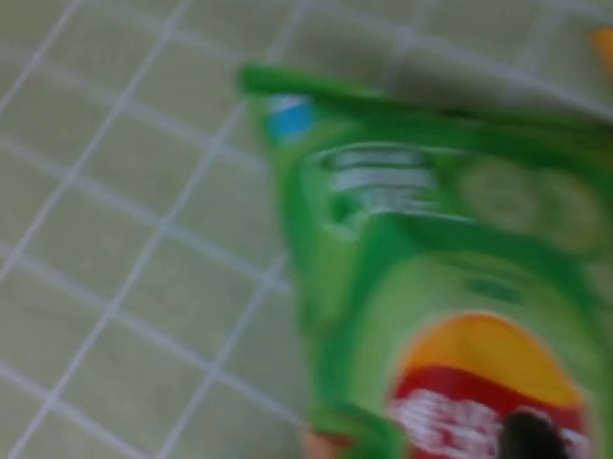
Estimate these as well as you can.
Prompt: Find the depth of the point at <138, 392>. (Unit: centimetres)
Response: About 31cm

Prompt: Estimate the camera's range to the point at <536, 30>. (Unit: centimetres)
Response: About 33cm

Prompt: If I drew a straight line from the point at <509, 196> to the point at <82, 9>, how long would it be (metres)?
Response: About 0.21m

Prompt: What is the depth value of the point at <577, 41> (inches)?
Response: About 13in

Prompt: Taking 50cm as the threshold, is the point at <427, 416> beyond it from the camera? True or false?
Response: False

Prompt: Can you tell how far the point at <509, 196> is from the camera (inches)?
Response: About 10in

